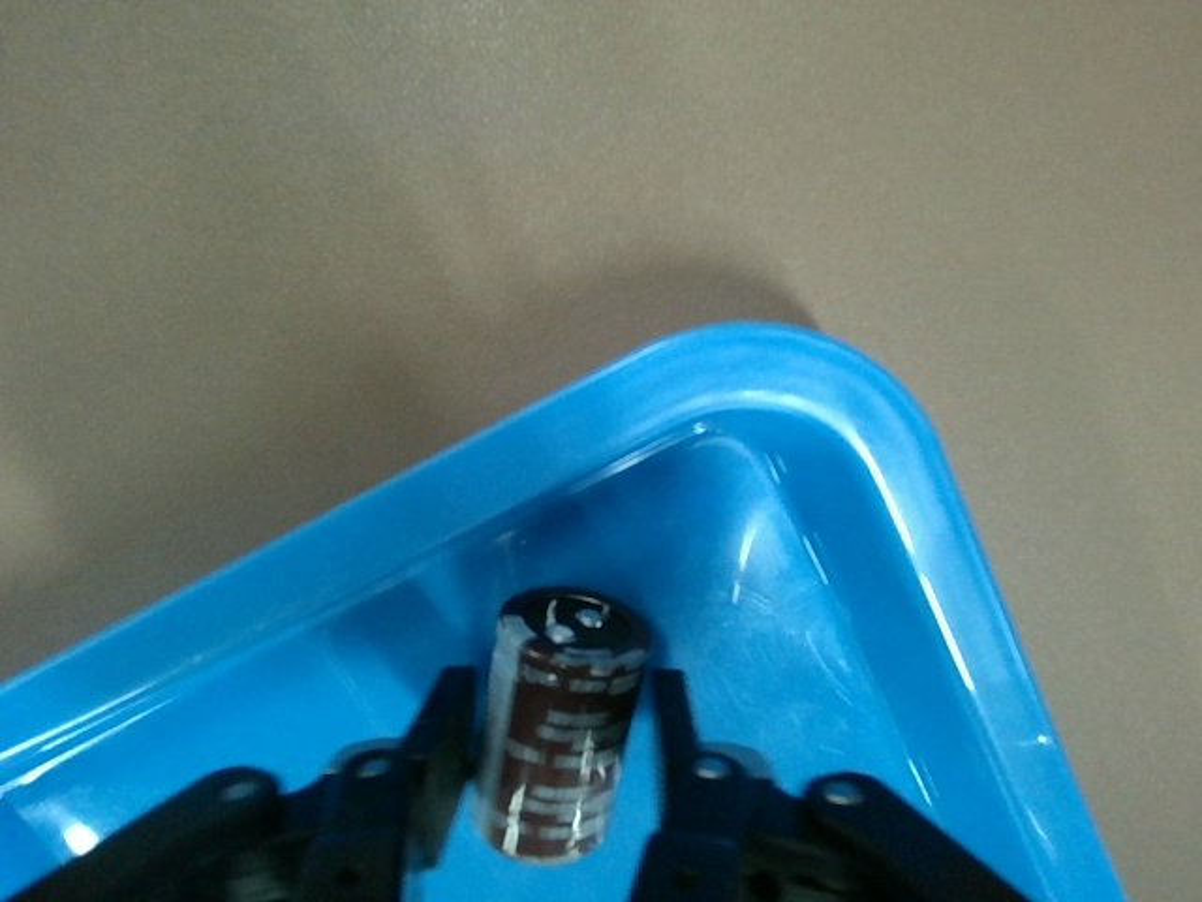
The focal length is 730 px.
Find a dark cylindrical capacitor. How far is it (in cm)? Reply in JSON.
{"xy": [570, 658], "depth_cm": 12.9}
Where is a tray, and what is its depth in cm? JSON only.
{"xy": [740, 480], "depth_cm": 14.9}
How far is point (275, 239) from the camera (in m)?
0.137
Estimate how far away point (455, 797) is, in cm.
14.2
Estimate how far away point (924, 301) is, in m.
0.143
